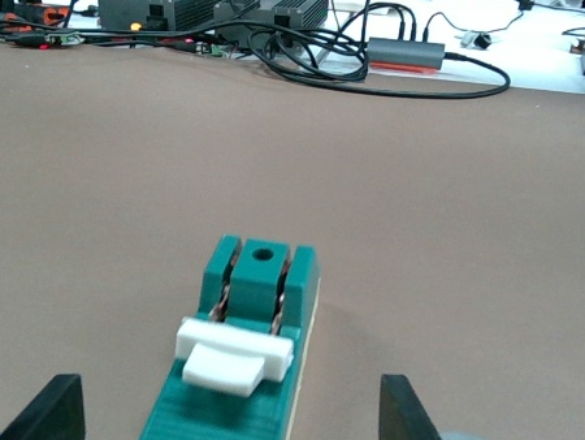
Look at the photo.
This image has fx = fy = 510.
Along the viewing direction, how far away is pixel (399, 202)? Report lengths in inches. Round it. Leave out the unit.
13

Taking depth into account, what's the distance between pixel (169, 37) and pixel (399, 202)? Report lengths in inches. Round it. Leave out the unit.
17

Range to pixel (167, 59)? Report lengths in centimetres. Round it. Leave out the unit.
61

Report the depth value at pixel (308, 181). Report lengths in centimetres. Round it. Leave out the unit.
36

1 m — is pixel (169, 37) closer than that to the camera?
Yes.

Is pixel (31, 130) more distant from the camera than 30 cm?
Yes.

